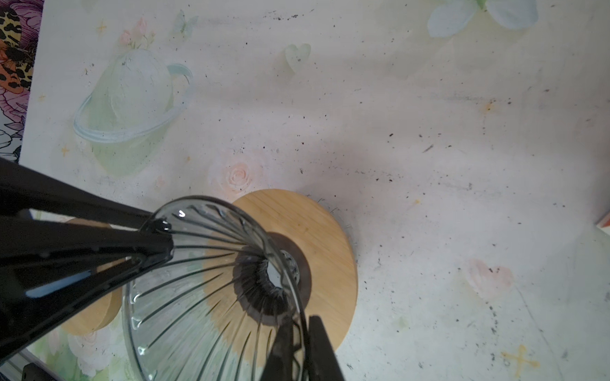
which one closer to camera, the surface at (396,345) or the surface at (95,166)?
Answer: surface at (396,345)
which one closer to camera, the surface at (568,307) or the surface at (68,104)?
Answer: surface at (568,307)
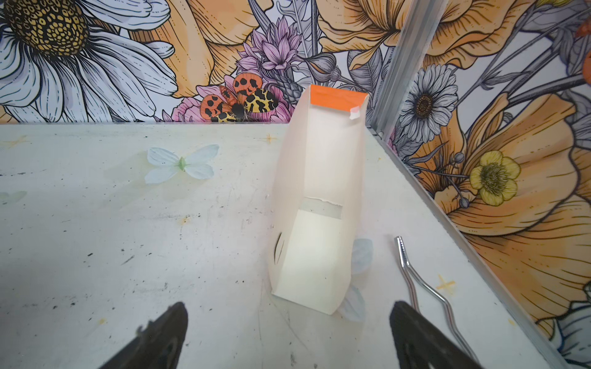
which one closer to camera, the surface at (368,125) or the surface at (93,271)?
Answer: surface at (93,271)
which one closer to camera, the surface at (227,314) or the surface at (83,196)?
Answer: surface at (227,314)
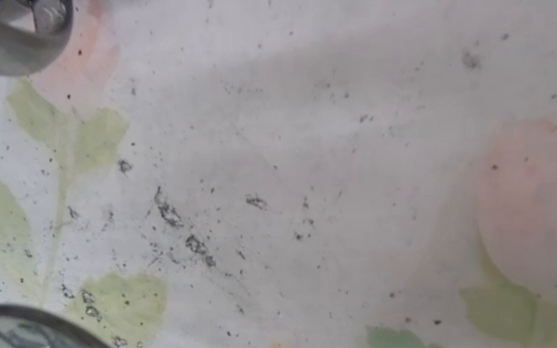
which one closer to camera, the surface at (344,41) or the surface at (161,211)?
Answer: surface at (344,41)
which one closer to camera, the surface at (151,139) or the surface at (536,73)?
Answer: surface at (536,73)
